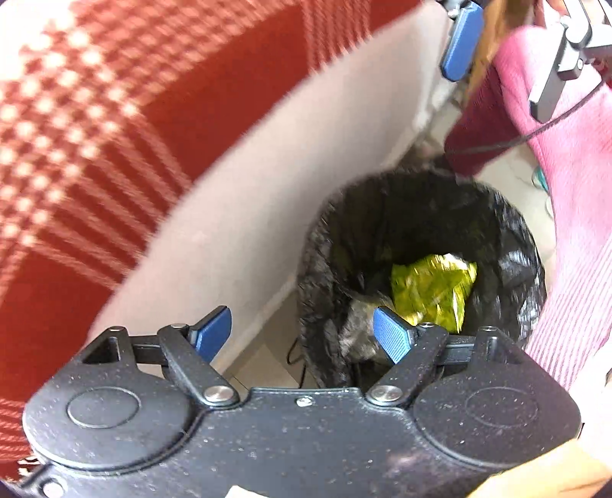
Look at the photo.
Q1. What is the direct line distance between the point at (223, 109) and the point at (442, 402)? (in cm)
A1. 15.6

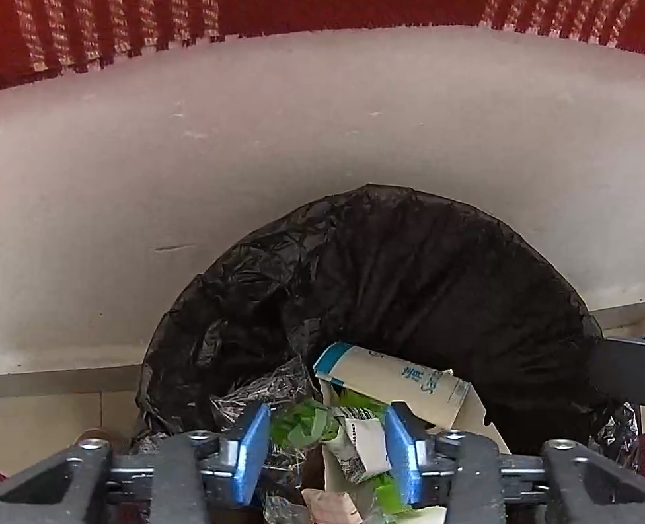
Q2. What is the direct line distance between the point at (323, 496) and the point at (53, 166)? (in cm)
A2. 29.3

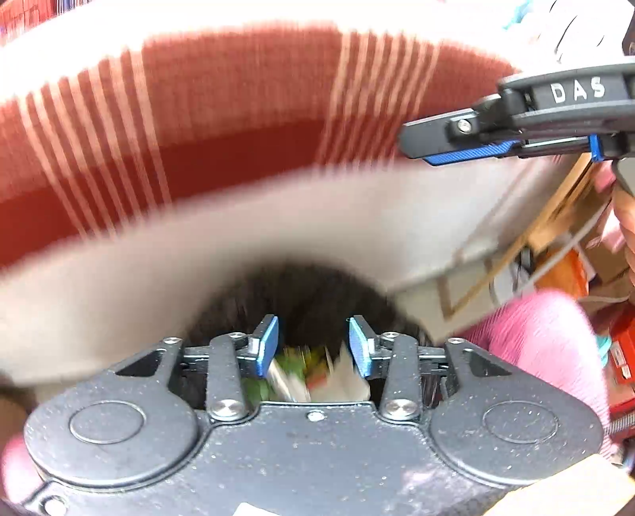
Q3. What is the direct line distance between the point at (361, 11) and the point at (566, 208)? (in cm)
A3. 71.9

